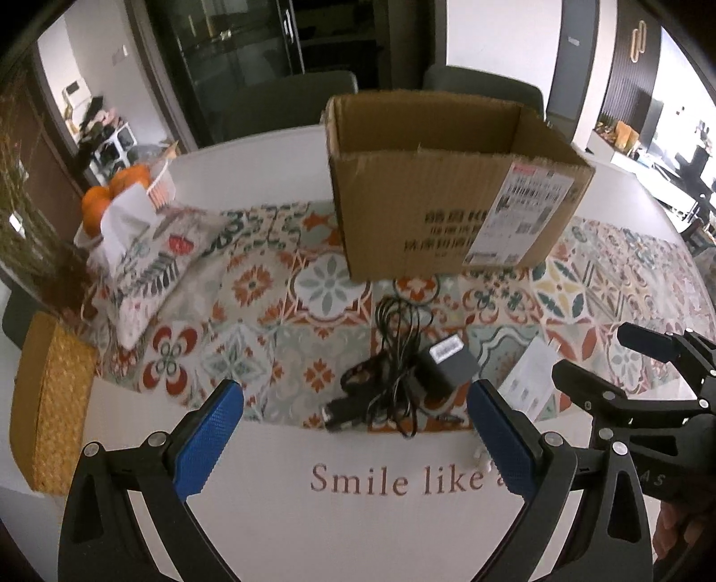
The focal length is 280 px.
The depth of the point at (334, 215) is 35.3 cm.
The point at (203, 452) lies at roughly 7.3 cm from the camera.
Checking the point at (224, 115) against the point at (432, 136), the farther from the camera turns out to be the point at (224, 115).
The depth of the point at (185, 185) is 46.6 cm.
From the viewpoint of this photo, the point at (161, 301) is 29.6 cm away.
Going straight from the point at (224, 115) to the point at (161, 301) covers 57.1 cm.
The z-distance from the camera to the point at (500, 166) is 16.3 cm.
